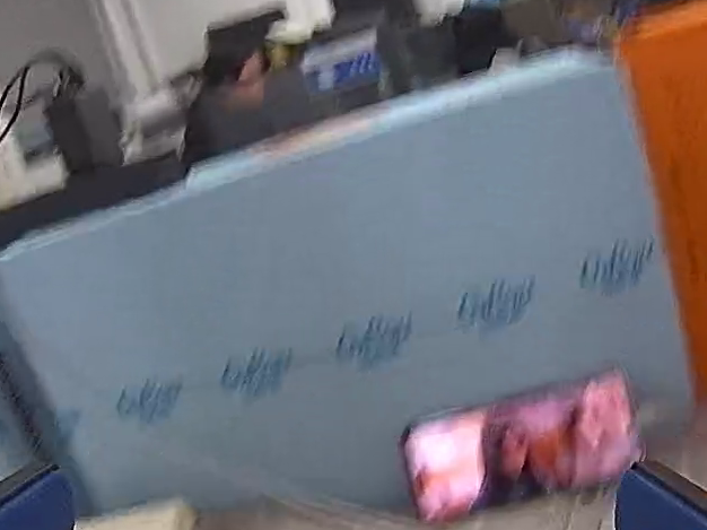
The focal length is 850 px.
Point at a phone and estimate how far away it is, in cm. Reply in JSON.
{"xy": [572, 435], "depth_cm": 57.4}
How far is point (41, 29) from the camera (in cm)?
384.4
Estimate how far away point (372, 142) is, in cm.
55.5
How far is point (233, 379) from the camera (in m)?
0.61
